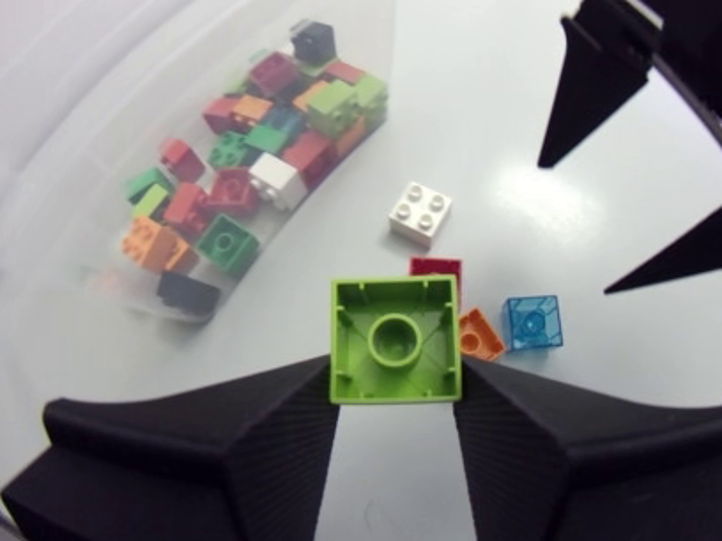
After turning this image a quarter turn counterclockwise, is the orange brick @ 151,241 below or above the blue brick @ 531,320?
Answer:
below
If the blue brick @ 531,320 were packed so it is in the same image column as the orange brick @ 151,241, would that mean pushing it left?
Answer:
yes
